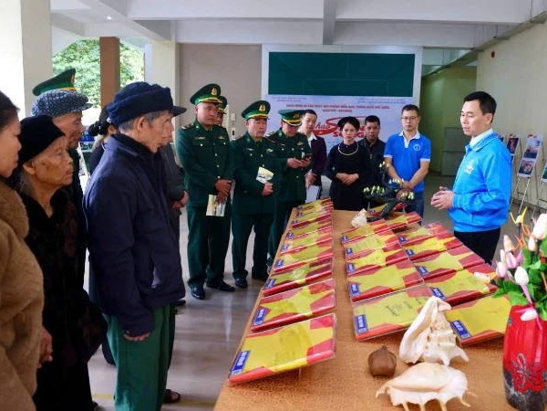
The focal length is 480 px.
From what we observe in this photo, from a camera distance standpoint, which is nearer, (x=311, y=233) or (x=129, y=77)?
(x=311, y=233)

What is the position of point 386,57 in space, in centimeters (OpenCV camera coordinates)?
(231, -302, 1001)

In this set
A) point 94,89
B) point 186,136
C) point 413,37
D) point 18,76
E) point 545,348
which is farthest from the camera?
point 94,89

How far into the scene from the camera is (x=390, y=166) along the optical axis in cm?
406

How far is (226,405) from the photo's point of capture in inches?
41.7

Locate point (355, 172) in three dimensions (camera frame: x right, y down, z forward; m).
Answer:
(0.73, -0.30, 4.38)

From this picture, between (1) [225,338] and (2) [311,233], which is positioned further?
(1) [225,338]

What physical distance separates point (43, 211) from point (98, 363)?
4.98ft

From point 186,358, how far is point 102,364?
0.45 metres

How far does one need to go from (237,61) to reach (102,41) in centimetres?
292

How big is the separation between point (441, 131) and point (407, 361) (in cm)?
1378

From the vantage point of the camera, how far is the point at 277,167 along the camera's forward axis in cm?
404

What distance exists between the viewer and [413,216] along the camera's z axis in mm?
2803

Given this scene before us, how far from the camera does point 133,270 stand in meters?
1.53

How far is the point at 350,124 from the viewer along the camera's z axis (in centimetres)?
441

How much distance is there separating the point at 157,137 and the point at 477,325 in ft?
3.85

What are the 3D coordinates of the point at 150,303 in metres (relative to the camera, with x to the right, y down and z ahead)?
(-0.41, 0.33, 1.60)

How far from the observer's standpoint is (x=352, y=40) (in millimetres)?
9912

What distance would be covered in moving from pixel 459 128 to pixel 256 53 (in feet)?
21.4

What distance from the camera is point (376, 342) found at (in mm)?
1363

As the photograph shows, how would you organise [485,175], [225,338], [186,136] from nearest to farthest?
[485,175]
[225,338]
[186,136]

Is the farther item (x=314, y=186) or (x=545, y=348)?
(x=314, y=186)

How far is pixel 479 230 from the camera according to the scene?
7.65 ft
